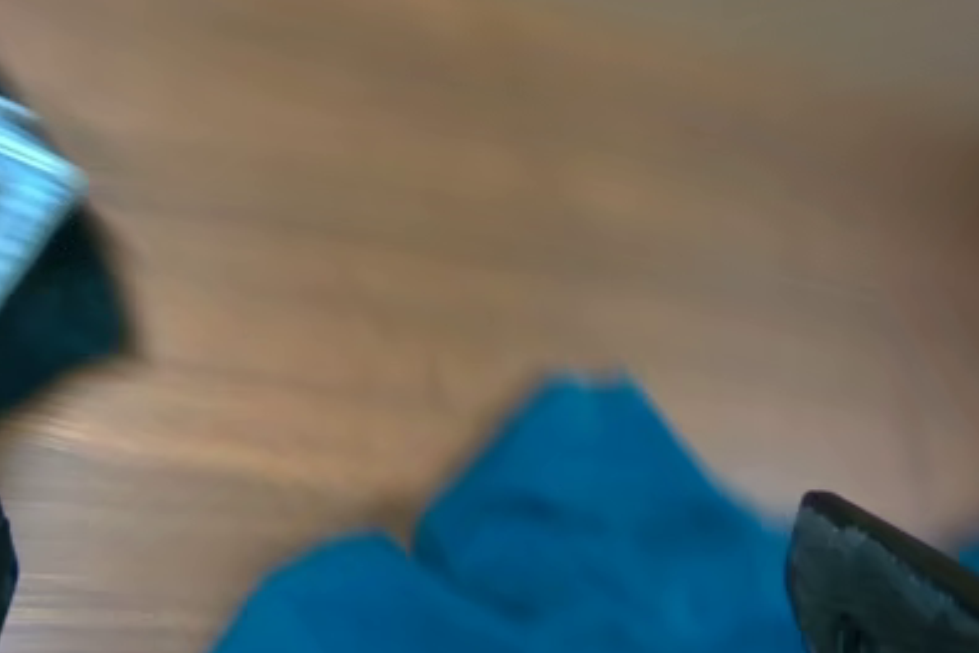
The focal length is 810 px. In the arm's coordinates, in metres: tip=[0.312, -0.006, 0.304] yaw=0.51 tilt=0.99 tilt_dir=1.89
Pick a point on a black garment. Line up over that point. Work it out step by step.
Black garment: pixel (63, 327)
Spot straight below the gripper: (211, 647)
Offset right in the picture ≈ -0.087 m
Offset up in the picture ≈ 0.132 m
Picture right, in the arm's axes = (cos(yaw), sin(yaw)) = (cos(0.51), sin(0.51)) = (0.873, 0.488)
Picture up, in the arm's axes = (-sin(yaw), cos(yaw)) = (-0.488, 0.873)
Move = offset right * picture right + offset up * picture up = -0.087 * (0.873, 0.488) + 0.132 * (-0.488, 0.873) = (-0.140, 0.073) m
Goal = tip + move = (0.312, -0.006) + (-0.140, 0.073) = (0.172, 0.067) m
Length of the move = sqrt((-0.140)^2 + 0.073^2) = 0.158 m
Lined up before moving (within 0.02 m)? 0.158 >= 0.02, so no
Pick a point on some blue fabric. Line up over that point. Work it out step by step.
Blue fabric: pixel (589, 577)
Spot straight below the gripper: (211, 647)
Offset right in the picture ≈ 0.194 m
Offset up in the picture ≈ 0.037 m
Picture right, in the arm's axes = (cos(yaw), sin(yaw)) = (cos(0.51), sin(0.51)) = (0.873, 0.488)
Picture up, in the arm's axes = (-sin(yaw), cos(yaw)) = (-0.488, 0.873)
Move = offset right * picture right + offset up * picture up = 0.194 * (0.873, 0.488) + 0.037 * (-0.488, 0.873) = (0.151, 0.127) m
Goal = tip + move = (0.312, -0.006) + (0.151, 0.127) = (0.463, 0.121) m
Length of the move = sqrt(0.151^2 + 0.127^2) = 0.197 m
Lined up before moving (within 0.02 m)? 0.197 >= 0.02, so no
